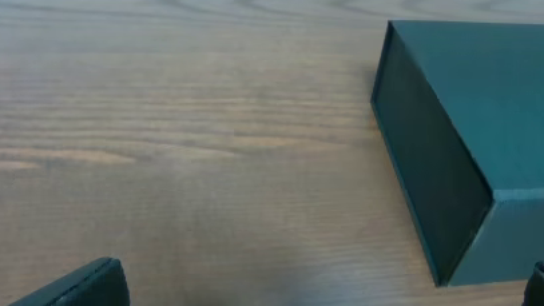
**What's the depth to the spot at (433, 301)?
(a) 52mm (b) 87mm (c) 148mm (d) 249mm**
(d) 249mm

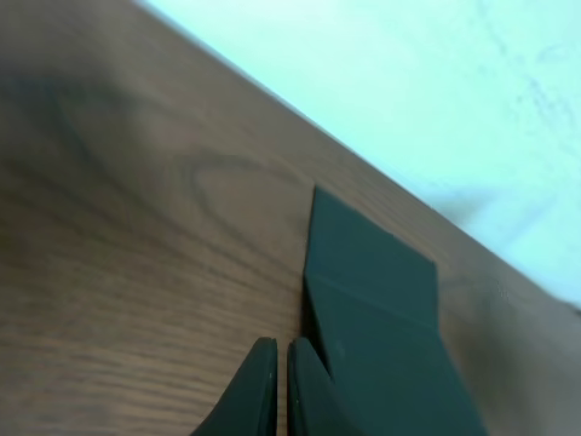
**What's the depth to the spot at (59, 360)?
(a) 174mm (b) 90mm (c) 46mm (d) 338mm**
(a) 174mm

